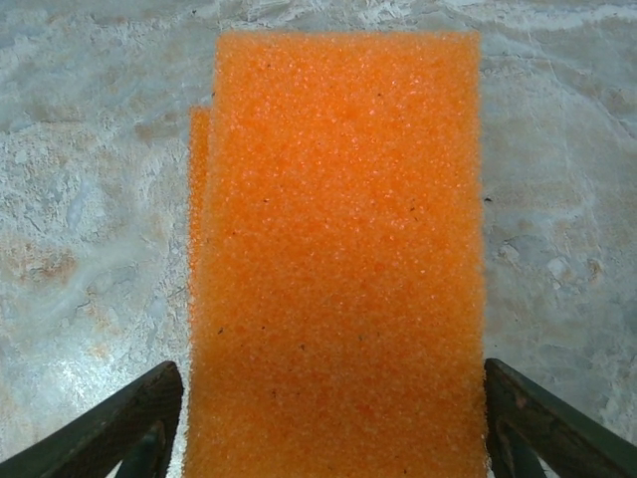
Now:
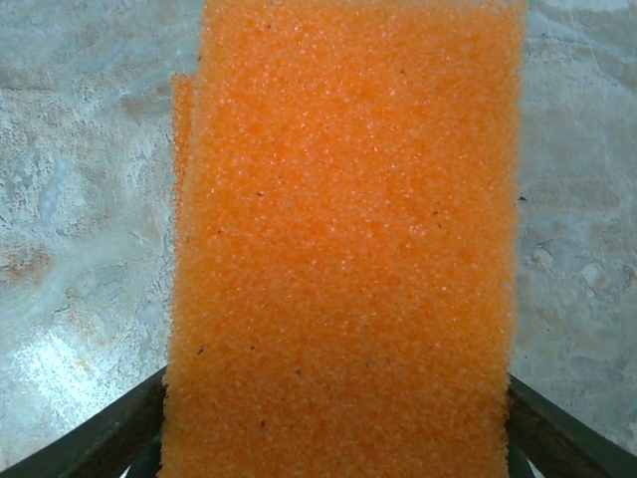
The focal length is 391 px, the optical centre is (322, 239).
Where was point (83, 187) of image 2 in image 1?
[103, 201]
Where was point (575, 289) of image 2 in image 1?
[542, 281]
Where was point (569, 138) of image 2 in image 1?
[531, 144]
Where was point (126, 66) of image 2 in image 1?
[140, 98]
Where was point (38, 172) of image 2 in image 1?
[67, 189]
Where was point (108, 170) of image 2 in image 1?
[124, 186]
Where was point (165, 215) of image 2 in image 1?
[170, 222]
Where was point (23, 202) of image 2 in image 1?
[55, 215]
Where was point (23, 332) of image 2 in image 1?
[52, 324]
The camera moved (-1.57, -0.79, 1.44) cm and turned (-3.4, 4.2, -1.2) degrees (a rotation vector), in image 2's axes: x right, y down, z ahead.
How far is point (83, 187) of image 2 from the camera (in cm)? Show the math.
In image 1: (103, 201)
Lens distortion: small
Corrected for the turn = (103, 201) rotated by (3.4, -4.2, 1.2) degrees = (63, 170)
Disparity in x = 63 - 83 = -20 px
Pixels from centre = 63 - 322 = -259 px
Depth = (focal length * move right - pixels from centre * move ahead) / disparity = (391 * (-1.57) - (-259) * 1.44) / (-20) = (-613.87 - (-372.96)) / (-20) = -240.91 / (-20) = 12.0 cm
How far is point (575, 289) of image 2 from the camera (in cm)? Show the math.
In image 1: (542, 281)
Lens distortion: small
Corrected for the turn = (542, 281) rotated by (3.4, -4.2, 1.2) degrees = (504, 261)
Disparity in x = 504 - 575 = -71 px
Pixels from centre = 504 - 322 = 182 px
Depth = (focal length * move right - pixels from centre * move ahead) / disparity = (391 * (-1.57) - 182 * 1.44) / (-71) = (-613.87 - 262.08) / (-71) = -875.95 / (-71) = 12.3 cm
